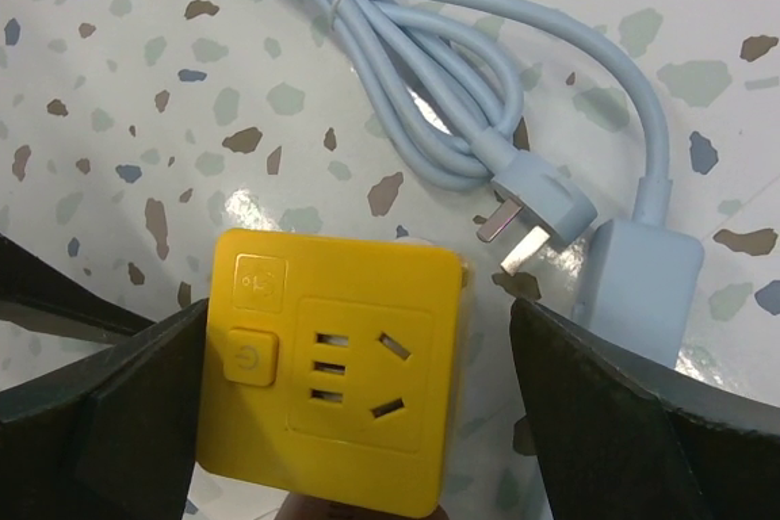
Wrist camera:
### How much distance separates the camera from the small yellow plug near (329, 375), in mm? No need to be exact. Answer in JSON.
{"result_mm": 113}

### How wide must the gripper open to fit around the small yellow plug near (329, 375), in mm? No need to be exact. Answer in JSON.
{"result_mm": 56}

